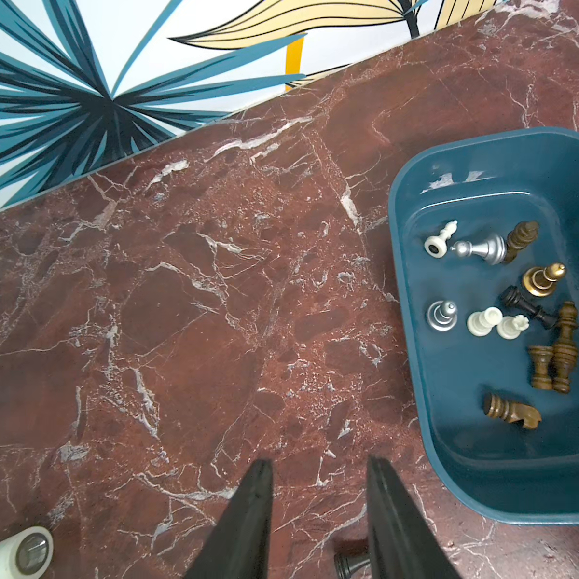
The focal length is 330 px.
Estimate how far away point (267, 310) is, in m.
0.315
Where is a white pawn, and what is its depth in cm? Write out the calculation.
Position in the image: (484, 320)
Endpoints: (470, 332), (496, 308)
Span in the image = √((496 - 470)² + (332 - 308)²) = 35 px
Actual span ≈ 2.7 cm
Depth = focal length · actual span / span in the image = 330 · 2.7 / 35 = 25.5 cm
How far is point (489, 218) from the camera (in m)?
0.298
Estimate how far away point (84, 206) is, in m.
0.385
